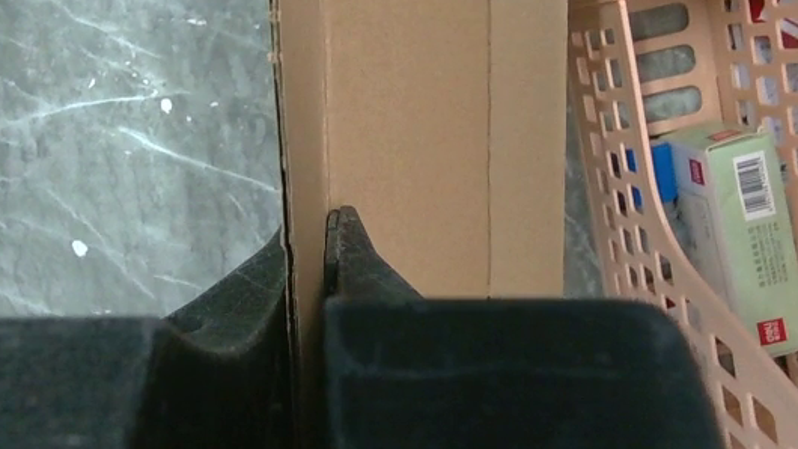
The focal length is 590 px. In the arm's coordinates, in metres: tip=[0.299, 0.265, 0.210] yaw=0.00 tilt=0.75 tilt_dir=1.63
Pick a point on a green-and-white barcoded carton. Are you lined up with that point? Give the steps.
Green-and-white barcoded carton: pixel (734, 207)
Going straight down, the gripper lands at: (349, 176)
Offset right in the image: about 0.183 m
Offset up in the image: about -0.031 m
Image right, in the arm's axes = (cos(yaw), sin(yaw)) = (cos(0.00), sin(0.00)) = (1.000, 0.000)
Image up, in the arm's axes = (-sin(yaw), cos(yaw)) = (0.000, 1.000)
Move = offset right * image right + offset up * image up = 0.183 * (1.000, 0.000) + (-0.031) * (0.000, 1.000) = (0.183, -0.031) m
Goal = tip + move = (0.299, 0.265) + (0.183, -0.031) = (0.482, 0.234) m
Distance to move = sqrt(0.183^2 + (-0.031)^2) = 0.186 m
Lined up (within 0.02 m)? 0.186 >= 0.02, so no
